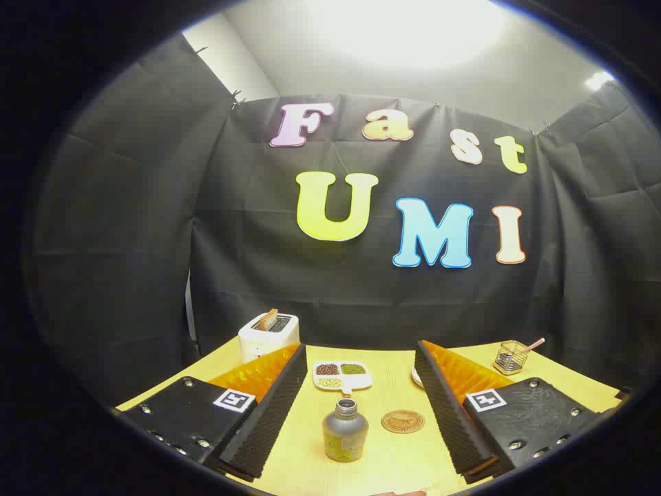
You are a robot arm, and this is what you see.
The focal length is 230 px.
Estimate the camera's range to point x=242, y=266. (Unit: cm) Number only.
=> 85.3
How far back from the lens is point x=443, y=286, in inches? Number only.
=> 30.3
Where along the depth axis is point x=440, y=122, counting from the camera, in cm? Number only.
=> 84.7
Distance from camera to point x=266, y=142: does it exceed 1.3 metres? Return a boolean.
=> False
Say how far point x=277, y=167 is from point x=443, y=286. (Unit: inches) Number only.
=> 34.0
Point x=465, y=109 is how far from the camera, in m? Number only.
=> 0.846
